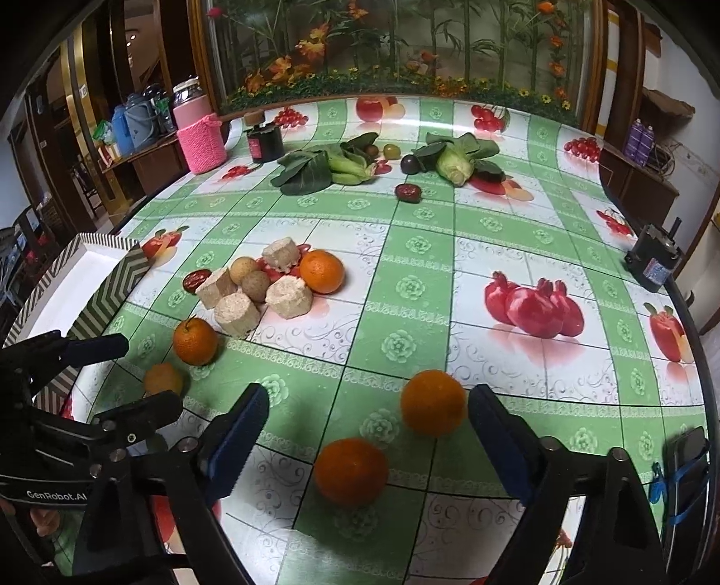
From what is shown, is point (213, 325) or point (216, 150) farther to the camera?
point (216, 150)

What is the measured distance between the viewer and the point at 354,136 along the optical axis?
0.444 metres

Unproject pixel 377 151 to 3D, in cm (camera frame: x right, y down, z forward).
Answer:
(2.4, -20.2, 36.1)

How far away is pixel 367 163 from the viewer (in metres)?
0.304

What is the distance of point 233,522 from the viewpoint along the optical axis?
0.095 metres

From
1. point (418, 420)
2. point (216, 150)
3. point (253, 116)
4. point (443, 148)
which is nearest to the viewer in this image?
point (418, 420)

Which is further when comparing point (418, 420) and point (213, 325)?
point (213, 325)

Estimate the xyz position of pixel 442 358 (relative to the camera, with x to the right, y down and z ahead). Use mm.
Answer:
(50, 39, 158)

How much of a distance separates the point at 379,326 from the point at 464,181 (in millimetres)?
245

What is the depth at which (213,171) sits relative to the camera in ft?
1.389

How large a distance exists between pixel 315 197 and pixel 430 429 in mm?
262

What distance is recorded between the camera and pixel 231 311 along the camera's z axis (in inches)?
6.69

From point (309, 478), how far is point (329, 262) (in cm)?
13.0

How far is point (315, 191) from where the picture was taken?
307 mm

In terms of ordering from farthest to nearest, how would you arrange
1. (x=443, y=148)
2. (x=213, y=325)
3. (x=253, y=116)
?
(x=253, y=116)
(x=443, y=148)
(x=213, y=325)

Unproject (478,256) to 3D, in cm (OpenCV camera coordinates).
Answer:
(9.9, -3.1, 21.7)

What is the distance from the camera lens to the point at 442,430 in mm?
112

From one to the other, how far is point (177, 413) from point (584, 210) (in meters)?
0.476

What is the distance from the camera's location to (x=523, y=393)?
13.7 cm

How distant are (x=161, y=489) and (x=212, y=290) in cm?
16.2

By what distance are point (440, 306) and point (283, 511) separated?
0.158 metres

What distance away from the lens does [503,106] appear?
88.3 cm

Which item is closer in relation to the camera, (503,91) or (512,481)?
(512,481)
